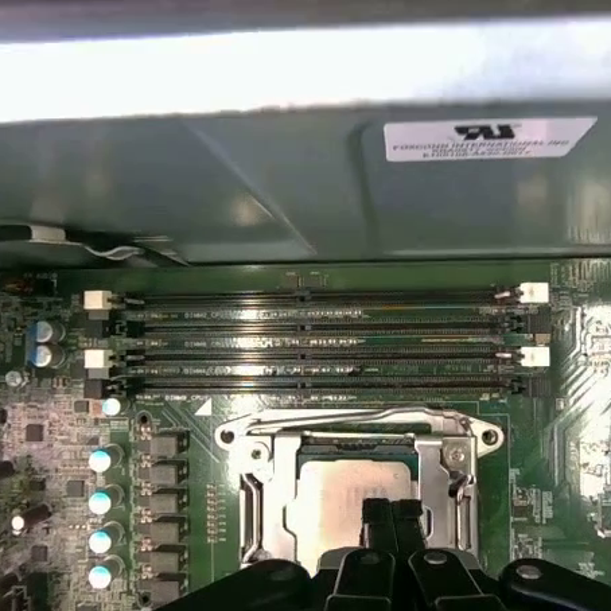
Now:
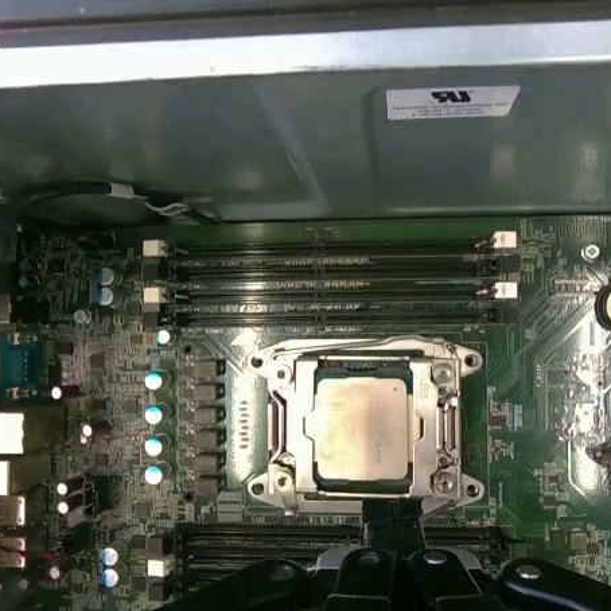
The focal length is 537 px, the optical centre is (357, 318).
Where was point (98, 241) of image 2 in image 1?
[33, 289]
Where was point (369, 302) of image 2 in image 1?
[364, 364]
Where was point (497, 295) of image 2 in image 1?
[524, 362]
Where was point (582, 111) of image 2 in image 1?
out of view
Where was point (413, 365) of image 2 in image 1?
[419, 444]
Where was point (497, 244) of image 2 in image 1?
[524, 298]
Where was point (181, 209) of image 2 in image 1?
[130, 252]
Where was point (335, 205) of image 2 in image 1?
[321, 248]
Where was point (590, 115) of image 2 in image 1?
out of view
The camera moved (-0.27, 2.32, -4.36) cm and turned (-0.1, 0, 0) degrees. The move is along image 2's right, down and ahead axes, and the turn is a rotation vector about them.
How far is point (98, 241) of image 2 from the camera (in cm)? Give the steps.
In image 1: (33, 289)
Lens distortion: small
Corrected for the turn = (33, 289) rotated by (0.1, 0, 0) degrees = (33, 288)
Parallax in x = 33 − 98 = -65 px
Pixels from centre = 33 − 357 = -324 px
Depth = (focal length × move right − pixels from centre × move ahead) ÷ parallax = (537 × (-0.27) − (-324) × (-4.36)) ÷ (-65) = (-144.99 − 1412.64) ÷ (-65) = -1557.63 ÷ (-65) = 24.0 cm
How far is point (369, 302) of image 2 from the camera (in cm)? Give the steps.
In image 1: (364, 364)
Lens distortion: small
Corrected for the turn = (364, 364) rotated by (0.1, 0, 0) degrees = (364, 363)
Parallax in y = 363 − 302 = 61 px
Pixels from centre = 363 − 318 = 45 px
Depth = (focal length × move down − pixels from centre × move ahead) ÷ parallax = (537 × 2.32 − 45 × (-4.36)) ÷ 61 = (1245.84 − (-196.2)) ÷ 61 = 1442.04 ÷ 61 = 23.6 cm
